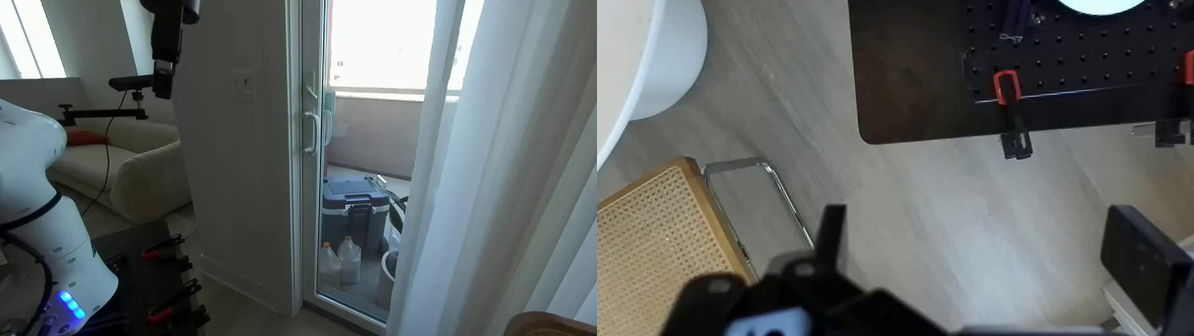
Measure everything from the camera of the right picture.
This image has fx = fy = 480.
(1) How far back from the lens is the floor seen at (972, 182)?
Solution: about 1353 millimeters
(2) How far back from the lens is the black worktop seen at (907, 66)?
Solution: about 605 millimeters
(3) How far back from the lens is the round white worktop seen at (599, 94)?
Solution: about 603 millimeters
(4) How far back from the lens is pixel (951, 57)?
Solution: about 597 millimeters
